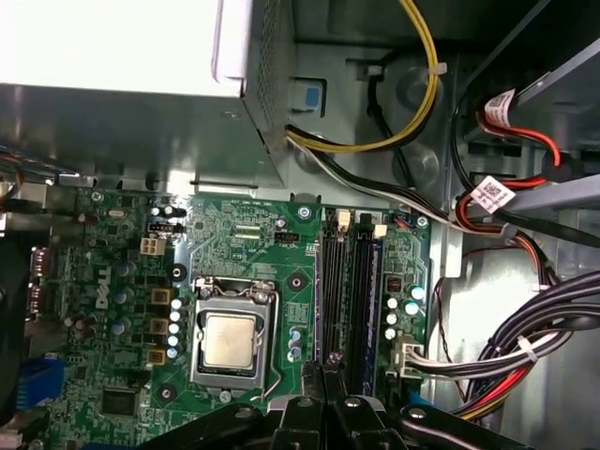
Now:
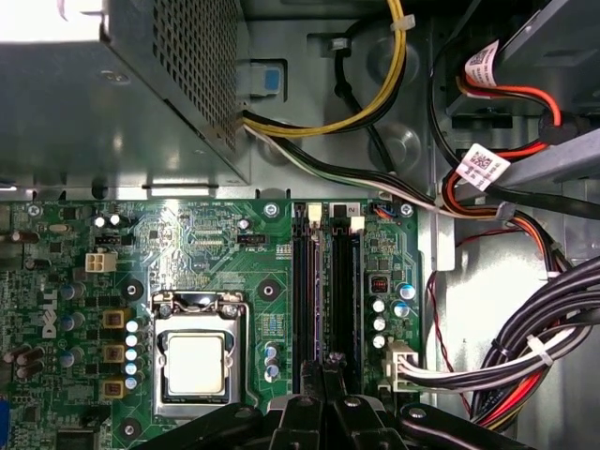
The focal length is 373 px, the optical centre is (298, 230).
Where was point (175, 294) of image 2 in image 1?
[215, 279]
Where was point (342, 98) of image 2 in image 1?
[372, 118]
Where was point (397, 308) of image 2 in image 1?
[407, 306]
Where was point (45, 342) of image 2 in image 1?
[98, 312]
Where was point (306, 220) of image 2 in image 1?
[335, 224]
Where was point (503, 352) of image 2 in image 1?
[497, 348]
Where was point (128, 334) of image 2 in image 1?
[173, 310]
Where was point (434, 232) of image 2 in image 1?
[444, 243]
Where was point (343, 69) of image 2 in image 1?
[376, 93]
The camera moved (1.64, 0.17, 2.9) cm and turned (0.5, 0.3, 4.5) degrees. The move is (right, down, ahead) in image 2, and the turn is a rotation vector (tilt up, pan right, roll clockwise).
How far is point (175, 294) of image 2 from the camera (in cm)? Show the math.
In image 1: (215, 279)
Lens distortion: small
With the camera's turn undone = (215, 279) rotated by (-0.5, -0.3, -4.5) degrees = (217, 289)
Disparity in x = 217 - 175 = 42 px
Pixels from centre = 217 - 298 = -81 px
Depth = (focal length * move right - pixels from centre * move ahead) / disparity = (373 * 1.64 - (-81) * 2.9) / 42 = (611.72 - (-234.9)) / 42 = 846.62 / 42 = 20.2 cm
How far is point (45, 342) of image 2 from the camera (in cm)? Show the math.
In image 1: (98, 312)
Lens distortion: small
With the camera's turn undone = (98, 312) rotated by (-0.5, -0.3, -4.5) degrees = (102, 331)
Disparity in x = 102 - 45 = 57 px
Pixels from centre = 102 - 298 = -196 px
Depth = (focal length * move right - pixels from centre * move ahead) / disparity = (373 * 1.64 - (-196) * 2.9) / 57 = (611.72 - (-568.4)) / 57 = 1180.12 / 57 = 20.7 cm
